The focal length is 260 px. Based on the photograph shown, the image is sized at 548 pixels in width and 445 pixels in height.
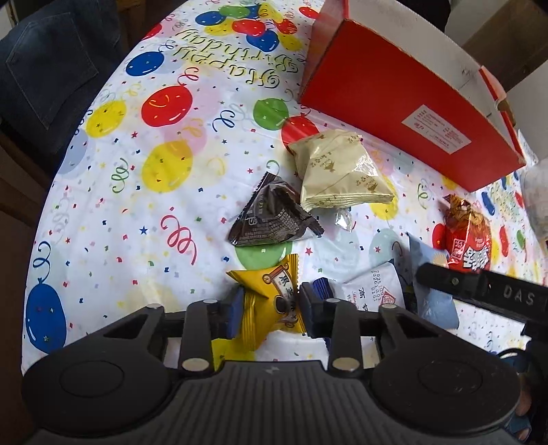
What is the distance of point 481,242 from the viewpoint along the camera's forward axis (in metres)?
0.224

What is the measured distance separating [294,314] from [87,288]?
0.465ft

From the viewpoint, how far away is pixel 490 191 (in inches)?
12.27

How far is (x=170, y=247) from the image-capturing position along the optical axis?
168 millimetres

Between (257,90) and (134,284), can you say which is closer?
(134,284)

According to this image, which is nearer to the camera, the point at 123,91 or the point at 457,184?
the point at 123,91

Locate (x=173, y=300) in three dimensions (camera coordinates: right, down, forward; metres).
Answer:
(-0.065, 0.048, 0.159)

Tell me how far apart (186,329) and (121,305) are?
101 mm

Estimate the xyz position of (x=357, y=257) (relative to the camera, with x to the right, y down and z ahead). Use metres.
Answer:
(0.071, 0.024, 0.205)

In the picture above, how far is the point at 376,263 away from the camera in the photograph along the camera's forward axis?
0.684 feet

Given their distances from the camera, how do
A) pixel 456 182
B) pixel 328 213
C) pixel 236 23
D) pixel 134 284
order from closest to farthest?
pixel 134 284 < pixel 328 213 < pixel 236 23 < pixel 456 182

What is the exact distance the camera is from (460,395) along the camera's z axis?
1.51 inches

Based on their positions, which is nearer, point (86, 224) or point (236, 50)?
point (86, 224)

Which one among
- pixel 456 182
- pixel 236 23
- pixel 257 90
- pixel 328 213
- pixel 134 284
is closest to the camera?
pixel 134 284

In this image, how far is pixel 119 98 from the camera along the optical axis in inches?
7.34

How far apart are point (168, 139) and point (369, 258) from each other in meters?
0.194

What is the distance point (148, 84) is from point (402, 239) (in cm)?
28.8

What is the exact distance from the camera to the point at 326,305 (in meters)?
0.109

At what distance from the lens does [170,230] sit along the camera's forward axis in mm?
171

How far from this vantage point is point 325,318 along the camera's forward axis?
10.4cm

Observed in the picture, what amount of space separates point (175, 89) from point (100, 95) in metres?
0.078

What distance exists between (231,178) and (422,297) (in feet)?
0.575

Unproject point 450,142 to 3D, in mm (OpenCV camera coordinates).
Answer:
(193, -92, 216)
